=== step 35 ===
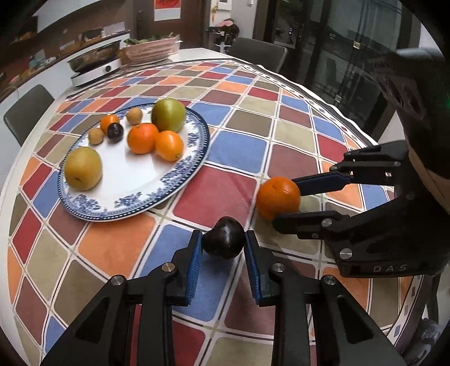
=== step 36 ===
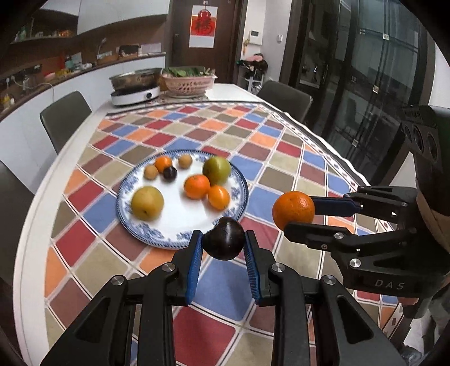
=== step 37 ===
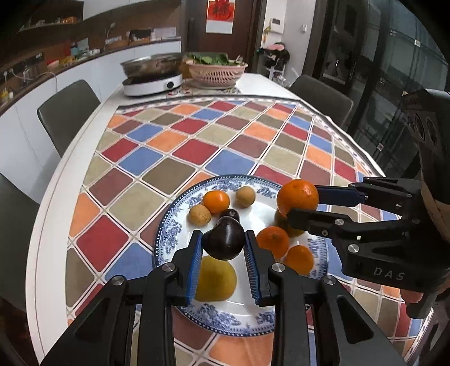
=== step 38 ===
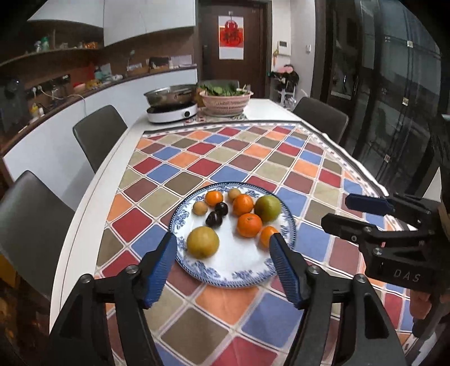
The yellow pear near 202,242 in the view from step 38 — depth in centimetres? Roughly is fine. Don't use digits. Twenty-three centimetres.
